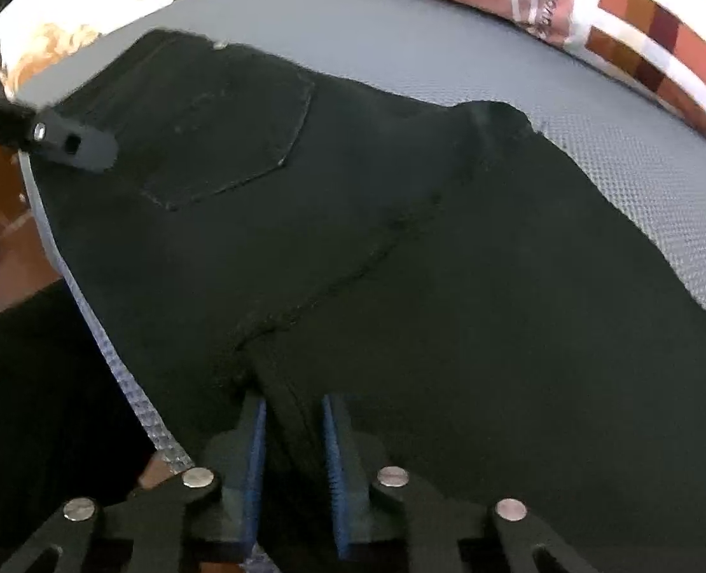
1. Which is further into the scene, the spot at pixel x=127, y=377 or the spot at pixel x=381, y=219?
The spot at pixel x=381, y=219 sits farther back.
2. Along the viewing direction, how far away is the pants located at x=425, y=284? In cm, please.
The camera is 14.2 centimeters from the pants located at x=425, y=284.
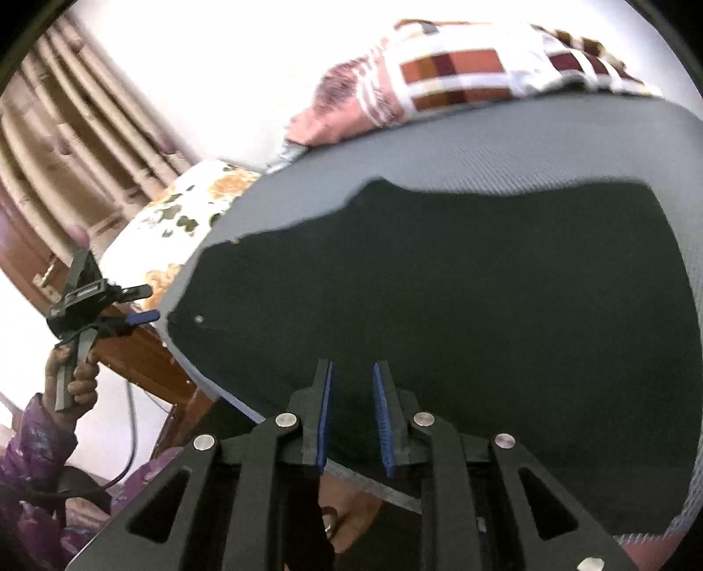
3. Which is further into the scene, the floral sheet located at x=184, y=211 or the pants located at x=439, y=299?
The floral sheet sits farther back.
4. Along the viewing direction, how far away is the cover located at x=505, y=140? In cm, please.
The camera is 23.5 centimeters from the cover located at x=505, y=140.
